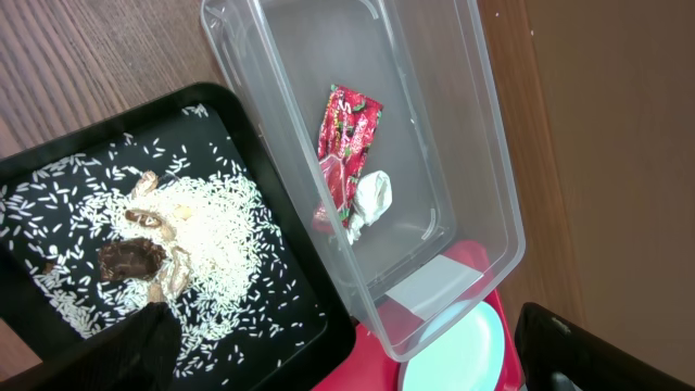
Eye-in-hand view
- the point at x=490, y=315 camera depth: 478mm
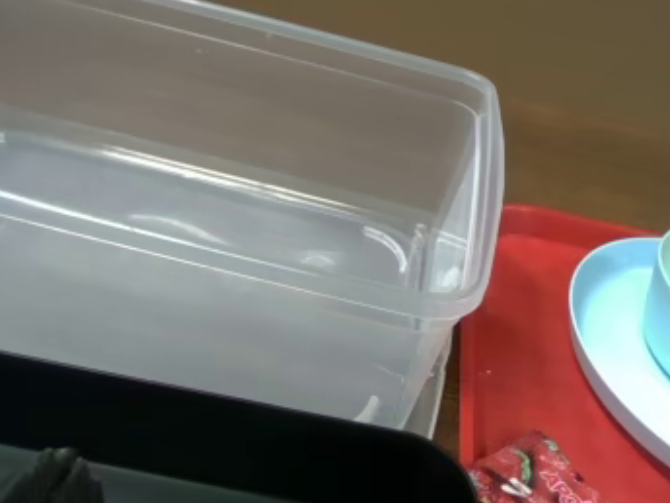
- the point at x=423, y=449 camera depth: 212mm
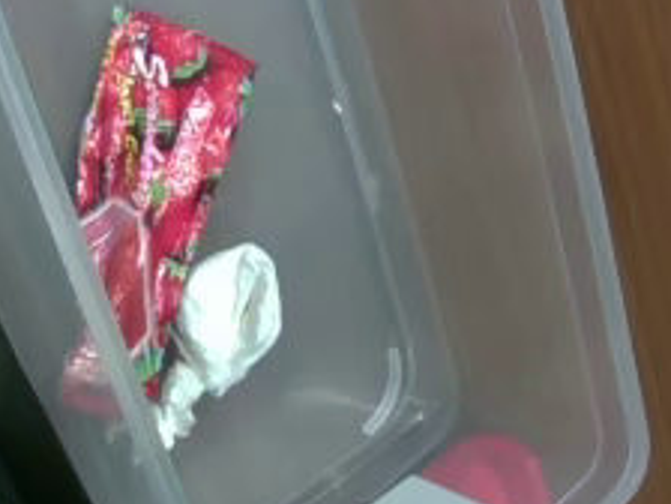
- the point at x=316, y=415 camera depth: 401mm
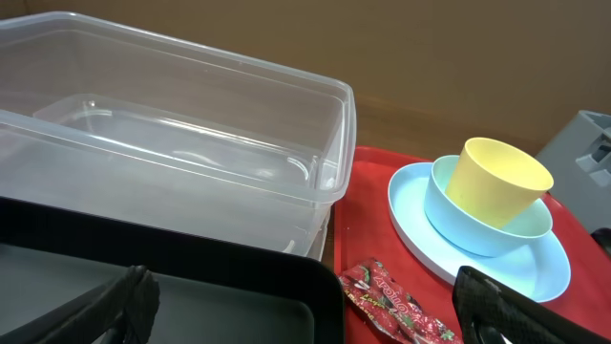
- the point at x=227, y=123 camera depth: 372mm
